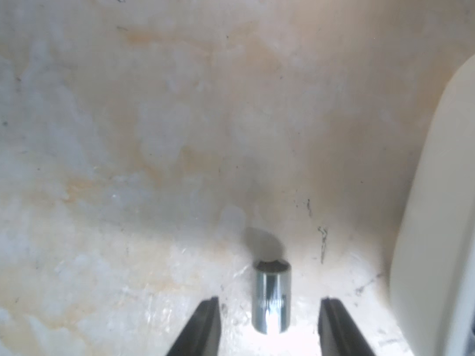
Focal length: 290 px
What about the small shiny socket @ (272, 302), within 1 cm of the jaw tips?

no

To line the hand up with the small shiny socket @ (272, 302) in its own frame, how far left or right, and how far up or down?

left: 0.2 cm / down: 2.4 cm

